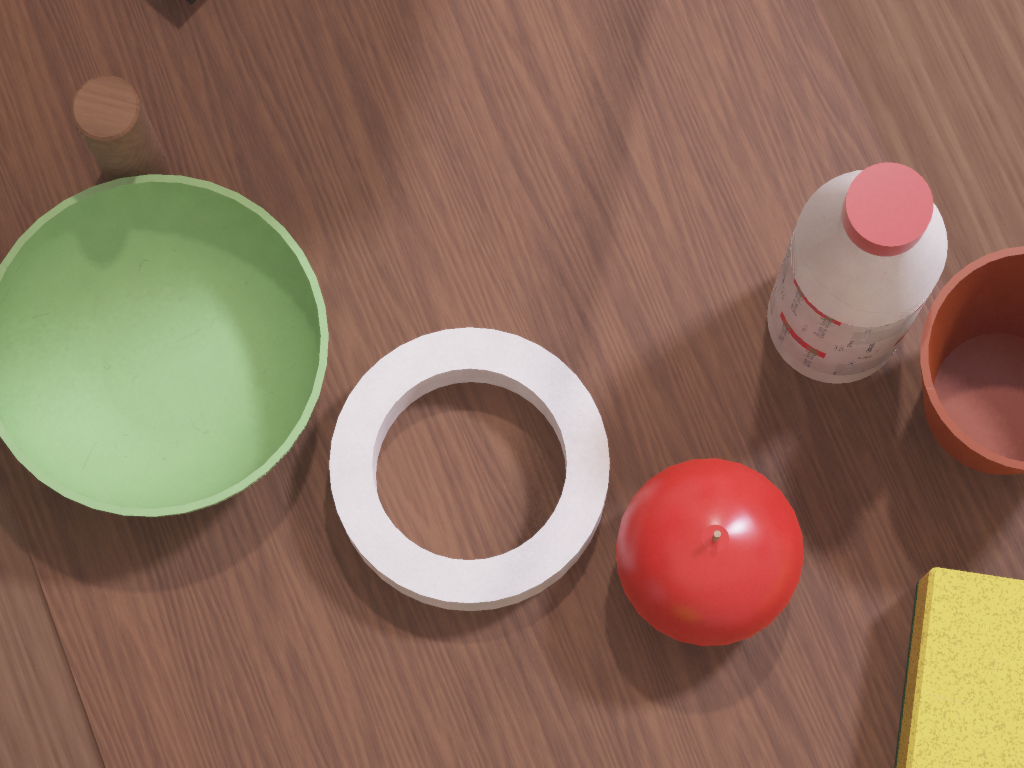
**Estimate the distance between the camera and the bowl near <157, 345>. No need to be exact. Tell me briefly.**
It's about 1.00m away.

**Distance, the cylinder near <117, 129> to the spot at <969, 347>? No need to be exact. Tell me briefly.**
That's roughly 0.35m.

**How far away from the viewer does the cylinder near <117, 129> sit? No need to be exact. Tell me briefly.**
0.94m, roughly.

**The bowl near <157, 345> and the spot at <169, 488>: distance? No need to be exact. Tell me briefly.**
About 0.06m apart.

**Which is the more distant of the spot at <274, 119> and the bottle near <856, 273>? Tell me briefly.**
The spot at <274, 119> is further away.

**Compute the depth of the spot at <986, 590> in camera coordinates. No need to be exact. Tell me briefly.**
Looks like 0.94m.

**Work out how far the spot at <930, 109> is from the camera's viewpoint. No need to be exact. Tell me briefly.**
I'd say 1.03m.

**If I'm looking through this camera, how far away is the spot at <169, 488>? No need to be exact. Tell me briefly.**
Roughly 0.98m.

